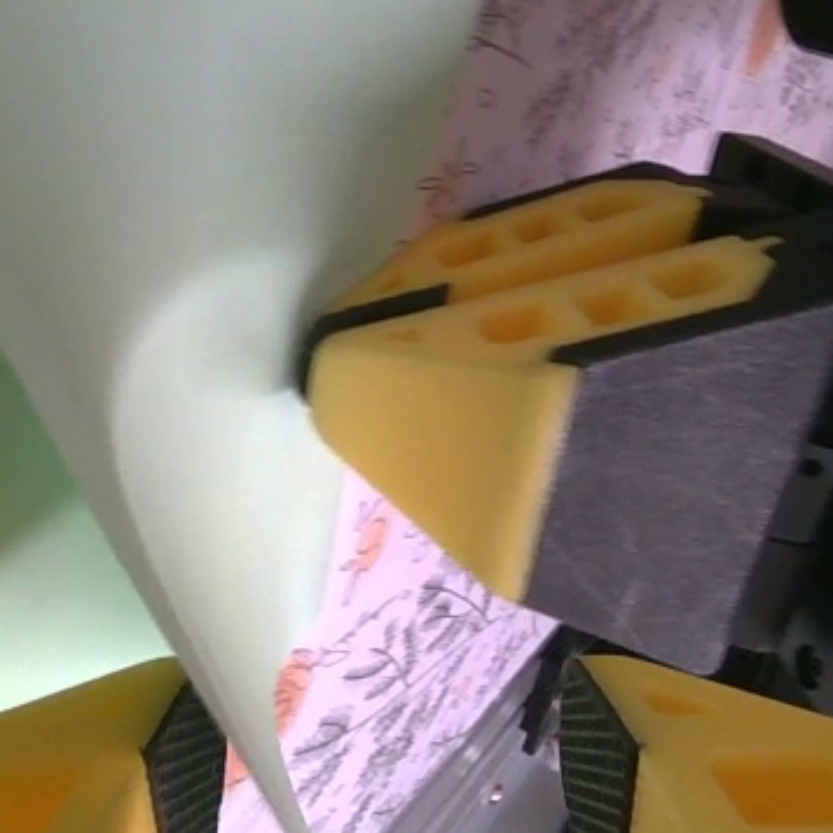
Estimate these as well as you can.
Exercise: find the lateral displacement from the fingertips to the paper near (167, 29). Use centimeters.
2.2 cm left
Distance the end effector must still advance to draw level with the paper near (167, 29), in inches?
approx. 1.0 in
